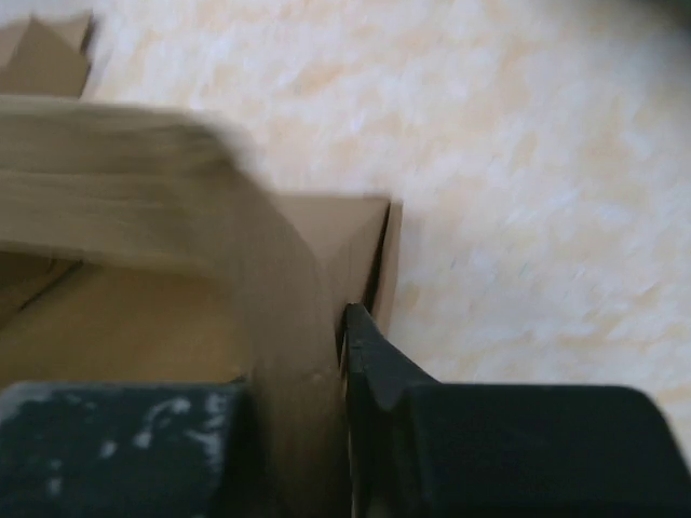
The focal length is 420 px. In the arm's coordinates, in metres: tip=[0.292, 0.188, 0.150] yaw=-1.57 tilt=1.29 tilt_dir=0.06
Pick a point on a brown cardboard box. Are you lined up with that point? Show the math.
Brown cardboard box: pixel (44, 62)
Where the gripper would land if it went straight down: (385, 376)
Offset right in the image ≈ -0.296 m
Offset up in the image ≈ 0.284 m
Image right, in the arm's axes = (cos(yaw), sin(yaw)) = (cos(-1.57), sin(-1.57)) = (0.001, -1.000)
Image up, in the arm's axes = (-sin(yaw), cos(yaw)) = (1.000, 0.001)
Move = offset right × image right + offset up × image up = -0.296 × (0.001, -1.000) + 0.284 × (1.000, 0.001) = (0.284, 0.296) m
Target = tip + move = (0.292, 0.188) + (0.284, 0.296) = (0.576, 0.484) m
Length of the move = √(0.284² + 0.296²) = 0.410 m
Lined up (within 0.02 m)? 0.410 ≥ 0.02, so no
